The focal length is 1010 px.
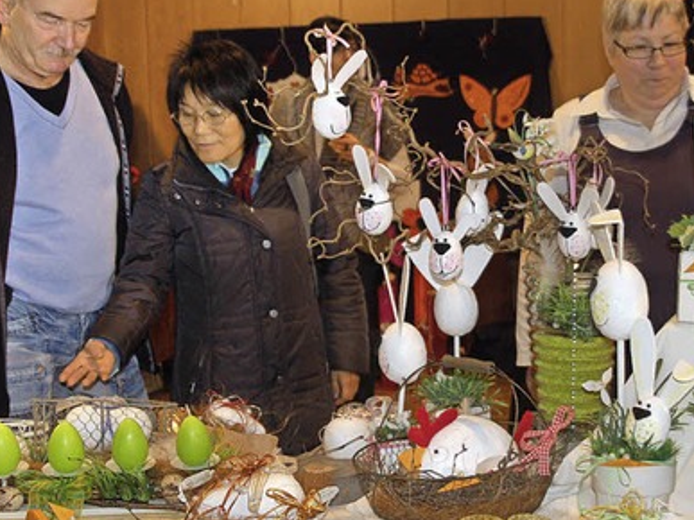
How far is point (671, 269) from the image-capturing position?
205cm

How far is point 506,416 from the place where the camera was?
1.76m

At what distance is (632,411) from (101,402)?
2.87 feet

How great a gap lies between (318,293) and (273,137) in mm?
388

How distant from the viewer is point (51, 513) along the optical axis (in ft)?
4.80

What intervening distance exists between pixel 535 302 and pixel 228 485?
0.61 metres

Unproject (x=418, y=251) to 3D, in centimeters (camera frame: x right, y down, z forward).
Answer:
(12, -1, 164)

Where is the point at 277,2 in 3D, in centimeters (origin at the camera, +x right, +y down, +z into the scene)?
(-31, -114, 449)

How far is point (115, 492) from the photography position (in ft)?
5.03

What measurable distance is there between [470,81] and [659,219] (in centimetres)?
198

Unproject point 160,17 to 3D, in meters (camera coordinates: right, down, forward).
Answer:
(-0.86, -1.13, 4.76)

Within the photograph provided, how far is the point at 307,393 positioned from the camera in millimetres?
2145

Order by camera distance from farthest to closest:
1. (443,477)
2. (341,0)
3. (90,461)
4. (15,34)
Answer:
(341,0)
(15,34)
(90,461)
(443,477)

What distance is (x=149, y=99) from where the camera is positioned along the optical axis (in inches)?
191

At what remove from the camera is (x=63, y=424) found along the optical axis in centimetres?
157

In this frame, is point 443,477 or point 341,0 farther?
point 341,0

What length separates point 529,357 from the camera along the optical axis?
190 centimetres

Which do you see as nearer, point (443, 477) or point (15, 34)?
point (443, 477)

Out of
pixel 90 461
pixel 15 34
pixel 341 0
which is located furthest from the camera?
pixel 341 0

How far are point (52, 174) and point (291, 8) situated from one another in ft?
8.40

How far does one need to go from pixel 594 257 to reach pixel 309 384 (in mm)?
679

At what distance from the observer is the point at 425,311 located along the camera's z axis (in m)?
3.53

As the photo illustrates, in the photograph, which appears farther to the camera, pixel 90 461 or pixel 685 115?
pixel 685 115
